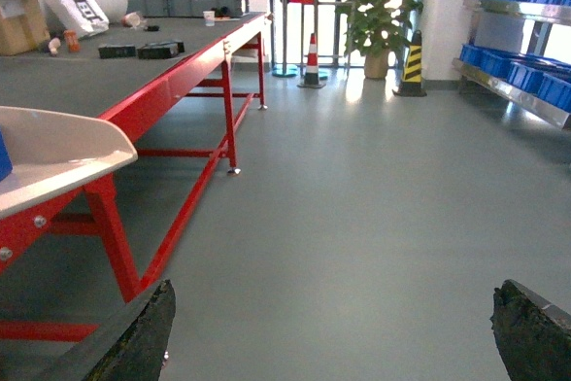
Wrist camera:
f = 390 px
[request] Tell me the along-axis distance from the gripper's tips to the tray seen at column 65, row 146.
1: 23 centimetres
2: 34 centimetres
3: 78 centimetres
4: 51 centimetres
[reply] 1
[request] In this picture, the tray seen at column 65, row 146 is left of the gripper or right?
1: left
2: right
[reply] 1
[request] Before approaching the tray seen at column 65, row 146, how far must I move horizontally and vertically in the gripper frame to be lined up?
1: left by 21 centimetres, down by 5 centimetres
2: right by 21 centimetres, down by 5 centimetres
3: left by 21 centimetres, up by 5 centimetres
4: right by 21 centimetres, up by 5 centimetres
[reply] 1
